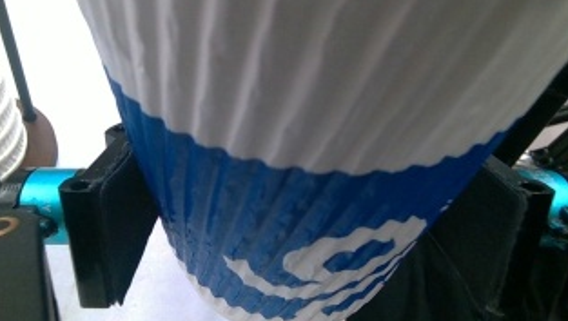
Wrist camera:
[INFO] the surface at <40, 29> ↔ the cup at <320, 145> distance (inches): 14.8
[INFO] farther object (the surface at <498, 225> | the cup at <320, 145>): surface at <498, 225>
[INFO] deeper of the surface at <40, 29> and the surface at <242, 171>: surface at <40, 29>
